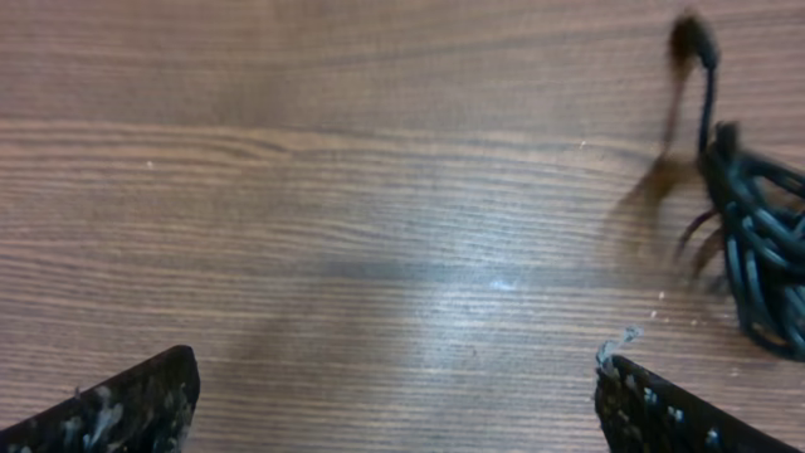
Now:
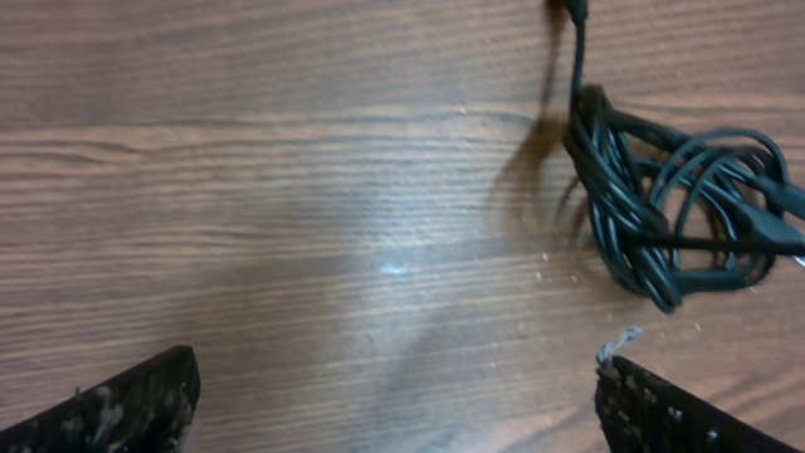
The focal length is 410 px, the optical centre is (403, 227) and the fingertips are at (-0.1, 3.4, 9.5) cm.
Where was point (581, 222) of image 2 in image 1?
[703, 264]
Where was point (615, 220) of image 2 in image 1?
[757, 253]
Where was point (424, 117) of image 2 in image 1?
[544, 146]
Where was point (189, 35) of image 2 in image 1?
[343, 60]
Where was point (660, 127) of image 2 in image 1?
[801, 173]
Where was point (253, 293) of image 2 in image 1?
[370, 289]
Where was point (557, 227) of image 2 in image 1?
[677, 266]
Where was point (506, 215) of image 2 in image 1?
[621, 248]
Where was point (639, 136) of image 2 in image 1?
[777, 181]
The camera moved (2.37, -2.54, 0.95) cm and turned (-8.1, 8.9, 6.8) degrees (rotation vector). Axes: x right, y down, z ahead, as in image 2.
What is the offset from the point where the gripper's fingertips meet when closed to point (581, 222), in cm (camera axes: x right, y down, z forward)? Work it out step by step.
In image 1: (703, 264)
Lens distortion: small
Corrected for the turn = (703, 264) rotated by (8.1, -8.9, -6.8) degrees = (614, 176)
Shift in y = 176 - 222 = -46 px
Pixels from centre = 176 - 227 = -51 px
Depth = (focal length * move down - pixels from centre * move ahead) / shift = (410 * (-2.54) - (-51) * 0.95) / (-46) = (-1041.4 - (-48.45)) / (-46) = -992.95 / (-46) = 21.6 cm
Right of the camera = (x - centre x) * depth / focal length = (581 - 403) * 21.6 / 410 = 9.4 cm
Down from the camera = (y - centre y) * depth / focal length = (222 - 227) * 21.6 / 410 = -0.3 cm
Offset = (right, down, depth) - fingertips = (9.4, -0.3, 21.6) - (-0.1, 3.4, 9.5) = (9.5, -3.7, 12.1) cm
Would the fingertips close on that exact spot? no
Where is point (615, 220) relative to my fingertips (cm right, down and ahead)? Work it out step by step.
In image 1: (757, 253)
Lens distortion: small
Corrected for the turn = (757, 253) rotated by (8.1, -8.9, -6.8) degrees = (658, 161)
Shift in y = 161 - 220 = -59 px
Pixels from centre = 161 - 227 = -66 px
Depth = (focal length * move down - pixels from centre * move ahead) / shift = (410 * (-2.54) - (-66) * 0.95) / (-59) = (-1041.4 - (-62.7)) / (-59) = -978.7 / (-59) = 16.6 cm
Right of the camera = (x - centre x) * depth / focal length = (615 - 403) * 16.6 / 410 = 8.6 cm
Down from the camera = (y - centre y) * depth / focal length = (220 - 227) * 16.6 / 410 = -0.3 cm
Offset = (right, down, depth) - fingertips = (8.6, -0.3, 16.6) - (-0.1, 3.4, 9.5) = (8.7, -3.7, 7.1) cm
Would the fingertips close on that exact spot? no
